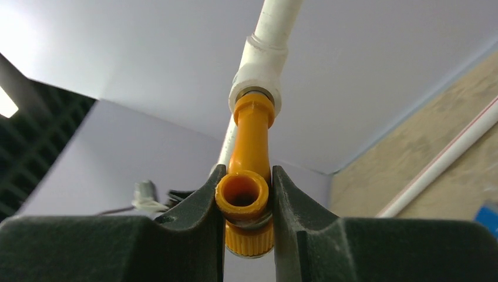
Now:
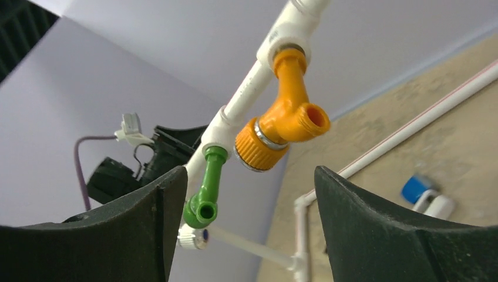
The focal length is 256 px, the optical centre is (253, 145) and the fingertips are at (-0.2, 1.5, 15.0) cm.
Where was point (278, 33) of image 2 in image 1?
[237, 78]
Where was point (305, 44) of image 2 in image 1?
[269, 84]
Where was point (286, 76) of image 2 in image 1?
[240, 129]
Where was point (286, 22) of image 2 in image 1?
[246, 64]
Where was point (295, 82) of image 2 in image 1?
[246, 136]
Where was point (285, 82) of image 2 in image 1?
[238, 137]
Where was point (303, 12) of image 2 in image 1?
[262, 48]
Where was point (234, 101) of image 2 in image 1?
[222, 158]
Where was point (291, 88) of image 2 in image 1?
[242, 144]
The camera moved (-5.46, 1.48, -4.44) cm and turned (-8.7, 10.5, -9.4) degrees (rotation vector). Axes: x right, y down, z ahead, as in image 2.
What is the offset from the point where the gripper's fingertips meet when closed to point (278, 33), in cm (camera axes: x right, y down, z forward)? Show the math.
In image 1: (237, 78)
Lens distortion: small
Corrected for the turn = (237, 78) rotated by (8.7, -10.5, 9.4) degrees = (202, 26)
Parallax in x = 202 - 278 = -76 px
Pixels from centre = 202 - 253 = -51 px
Depth = (focal length * move right - pixels from centre * move ahead) / parallax = (256 * (-5.46) - (-51) * (-4.44)) / (-76) = (-1397.76 - 226.44) / (-76) = -1624.2 / (-76) = 21.4 cm
Right of the camera = (x - centre x) * depth / focal length = (278 - 253) * 21.4 / 256 = 2.1 cm
Down from the camera = (y - centre y) * depth / focal length = (33 - 145) * 21.4 / 256 = -9.4 cm
Offset = (right, down, depth) - fingertips = (2.1, -9.4, 21.4) - (-0.2, 1.5, 15.0) = (2.3, -10.9, 6.4) cm
Would the fingertips close on that exact spot? no
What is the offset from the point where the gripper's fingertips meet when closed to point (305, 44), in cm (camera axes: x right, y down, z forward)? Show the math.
In image 1: (269, 84)
Lens distortion: small
Corrected for the turn = (269, 84) rotated by (8.7, -10.5, 9.4) degrees = (235, 41)
Parallax in x = 235 - 305 = -70 px
Pixels from centre = 235 - 253 = -18 px
Depth = (focal length * move right - pixels from centre * move ahead) / parallax = (256 * (-5.46) - (-18) * (-4.44)) / (-70) = (-1397.76 - 79.92) / (-70) = -1477.68 / (-70) = 21.1 cm
Right of the camera = (x - centre x) * depth / focal length = (305 - 253) * 21.1 / 256 = 4.3 cm
Down from the camera = (y - centre y) * depth / focal length = (44 - 145) * 21.1 / 256 = -8.3 cm
Offset = (right, down, depth) - fingertips = (4.3, -8.3, 21.1) - (-0.2, 1.5, 15.0) = (4.5, -9.8, 6.1) cm
Would the fingertips close on that exact spot? no
